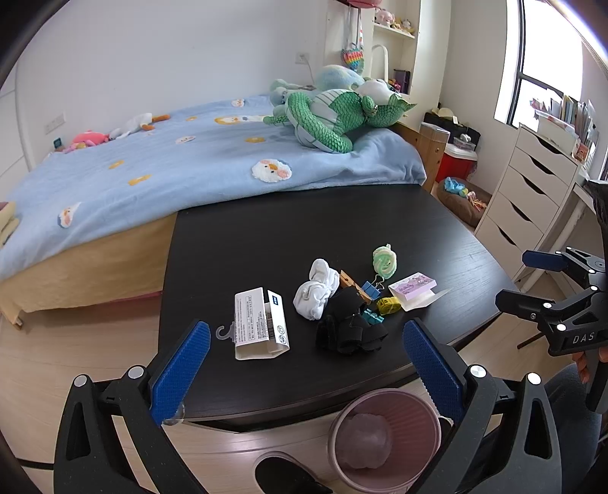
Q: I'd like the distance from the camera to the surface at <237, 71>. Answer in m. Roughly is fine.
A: 1.03 metres.
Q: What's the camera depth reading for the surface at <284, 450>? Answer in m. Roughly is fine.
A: 0.42 metres.
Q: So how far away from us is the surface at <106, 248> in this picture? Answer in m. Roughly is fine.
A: 0.40 metres.
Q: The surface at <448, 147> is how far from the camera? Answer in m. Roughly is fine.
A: 1.25 metres.
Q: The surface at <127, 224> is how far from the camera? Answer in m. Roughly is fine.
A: 0.39 metres.
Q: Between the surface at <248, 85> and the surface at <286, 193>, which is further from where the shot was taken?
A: The surface at <248, 85>.
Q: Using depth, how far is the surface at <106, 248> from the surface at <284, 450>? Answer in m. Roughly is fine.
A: 0.64 metres.
